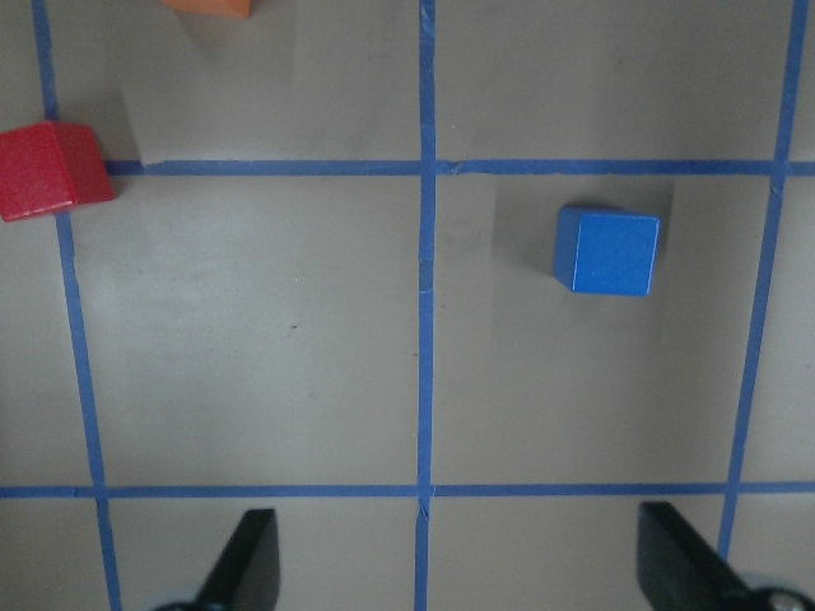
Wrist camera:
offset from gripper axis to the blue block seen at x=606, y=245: 10.7cm right / 7.2cm up
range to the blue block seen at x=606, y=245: 36.2cm
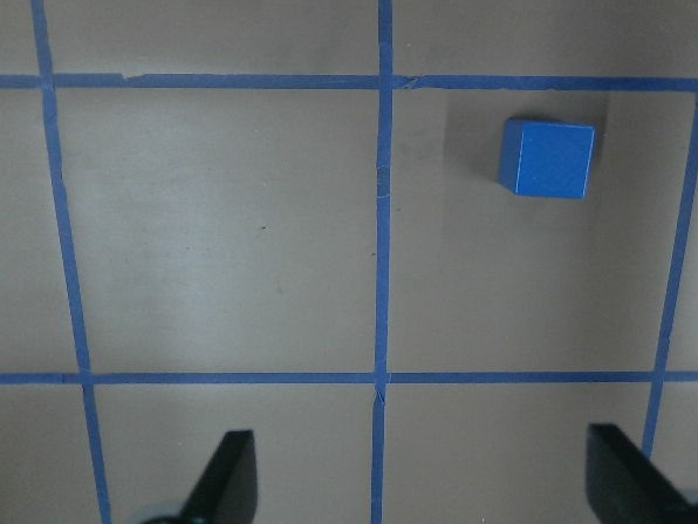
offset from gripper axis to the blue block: 10.1cm right / 8.8cm up
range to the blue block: 36.9cm
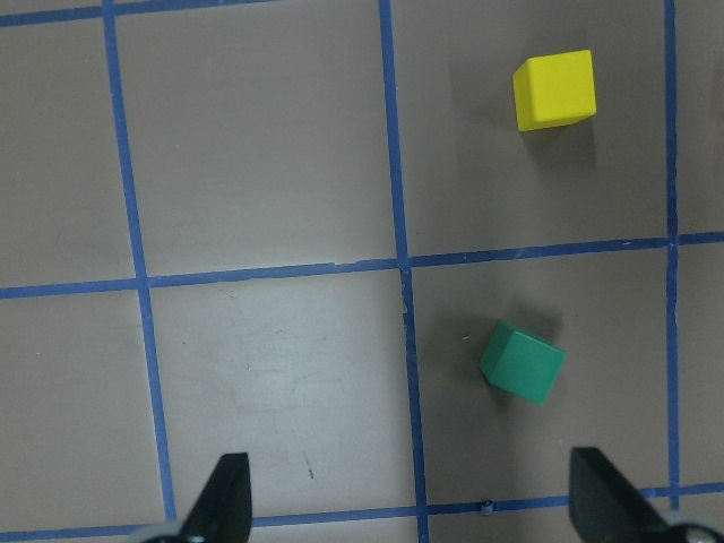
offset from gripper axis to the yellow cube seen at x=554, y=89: 13.5cm right / 17.3cm up
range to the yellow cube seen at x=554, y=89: 41.4cm
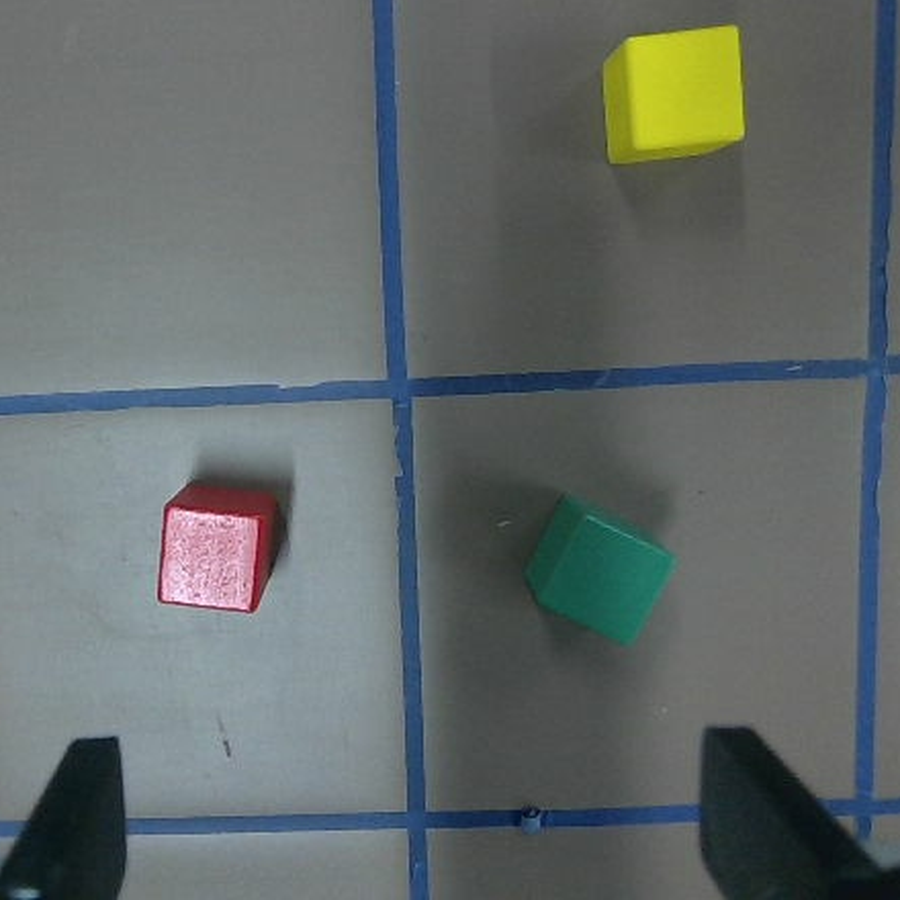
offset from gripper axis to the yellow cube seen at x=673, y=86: 13.9cm right / 17.2cm up
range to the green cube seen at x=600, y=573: 45.0cm
